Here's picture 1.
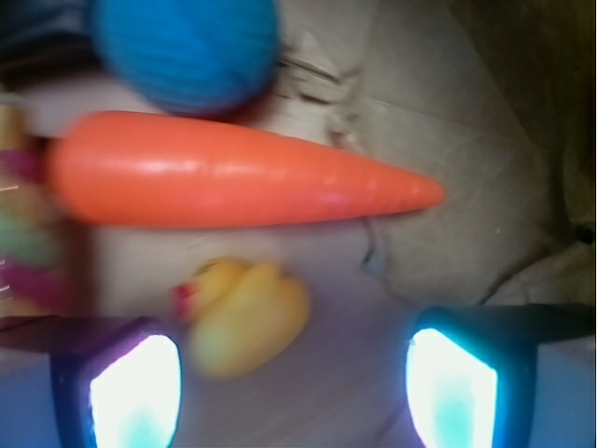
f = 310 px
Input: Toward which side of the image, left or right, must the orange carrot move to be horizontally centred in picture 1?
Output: right
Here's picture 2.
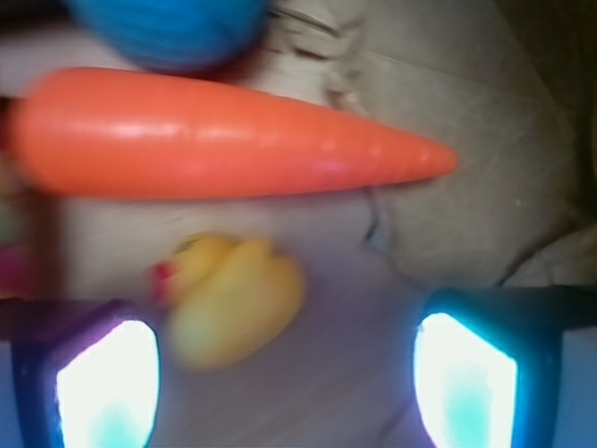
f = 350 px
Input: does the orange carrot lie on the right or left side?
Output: left
